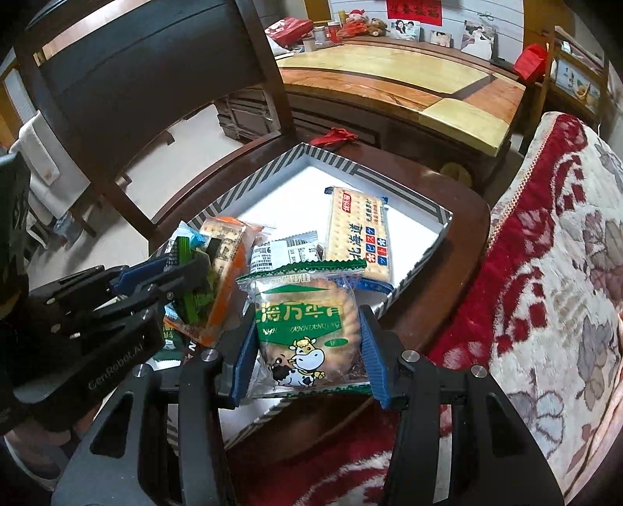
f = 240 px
Prompt: What's the extra depth of the surface at (142, 245) beyond the cow-print biscuit pack located at (306, 331)?
A: 45 centimeters
B: 88 centimeters
Response: B

Prompt: Taking the surface at (143, 288) as the reference, how far behind it is the surface at (447, 169) in depth?
A: 15 centimeters
B: 22 centimeters
C: 31 centimeters
Response: C

Prompt: For the surface at (257, 381) and the surface at (243, 188), whose distance to the camera is larger?
A: the surface at (257, 381)
B: the surface at (243, 188)
Response: B

